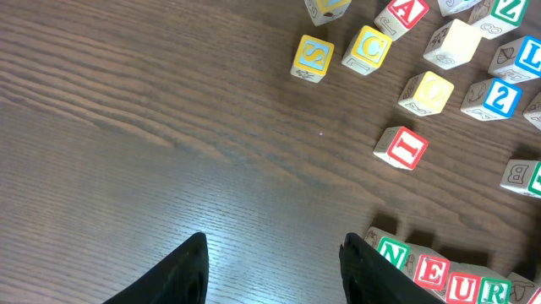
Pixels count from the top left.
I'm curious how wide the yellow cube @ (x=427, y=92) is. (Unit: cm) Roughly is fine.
4 cm
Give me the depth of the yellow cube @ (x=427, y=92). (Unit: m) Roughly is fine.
0.25 m
